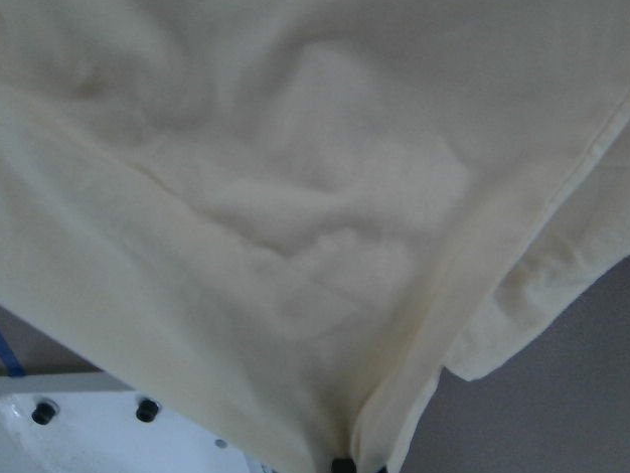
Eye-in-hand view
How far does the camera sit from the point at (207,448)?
Approximately 263 mm.
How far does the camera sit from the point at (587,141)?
Approximately 162 mm.
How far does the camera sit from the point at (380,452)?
Approximately 151 mm.
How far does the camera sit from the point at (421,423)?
Approximately 236 mm.
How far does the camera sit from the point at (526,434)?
Approximately 232 mm.
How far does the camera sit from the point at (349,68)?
Approximately 164 mm.
